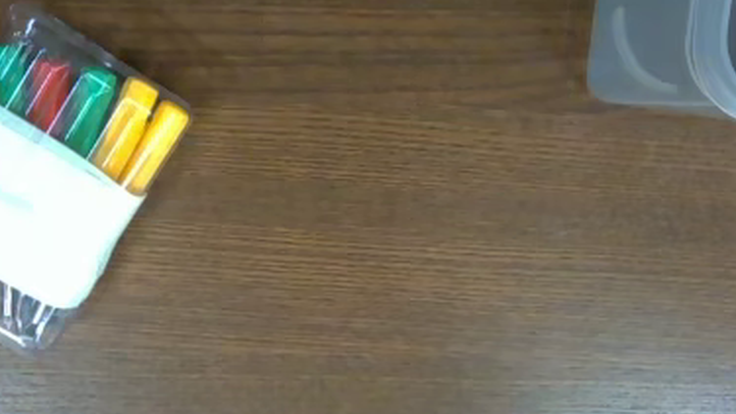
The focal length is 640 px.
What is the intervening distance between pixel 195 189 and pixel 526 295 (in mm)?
137

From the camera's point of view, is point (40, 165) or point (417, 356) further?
point (417, 356)

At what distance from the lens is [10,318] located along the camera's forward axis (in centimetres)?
22.3

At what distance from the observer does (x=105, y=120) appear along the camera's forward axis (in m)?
0.222

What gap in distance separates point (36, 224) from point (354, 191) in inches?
4.49

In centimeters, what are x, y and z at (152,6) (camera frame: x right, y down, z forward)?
(-8.1, -7.5, 23.8)

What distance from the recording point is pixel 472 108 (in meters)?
0.248

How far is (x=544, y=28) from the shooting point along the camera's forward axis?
24.7 cm

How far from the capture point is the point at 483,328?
257 millimetres

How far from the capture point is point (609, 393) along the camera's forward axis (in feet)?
0.860

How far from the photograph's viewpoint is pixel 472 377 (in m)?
0.258

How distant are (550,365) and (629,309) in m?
0.039

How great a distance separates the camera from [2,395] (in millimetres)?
247

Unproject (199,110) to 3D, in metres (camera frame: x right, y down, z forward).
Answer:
(-0.064, -0.036, 0.242)

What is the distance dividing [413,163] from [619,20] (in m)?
0.089

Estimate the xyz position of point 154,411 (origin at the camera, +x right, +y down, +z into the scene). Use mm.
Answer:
(-87, 83, 252)

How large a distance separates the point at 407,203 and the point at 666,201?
0.103 meters

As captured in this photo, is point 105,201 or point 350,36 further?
point 350,36

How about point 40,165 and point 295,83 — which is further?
point 295,83

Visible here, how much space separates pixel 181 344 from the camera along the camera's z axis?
0.250 m

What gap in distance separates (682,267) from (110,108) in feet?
0.748
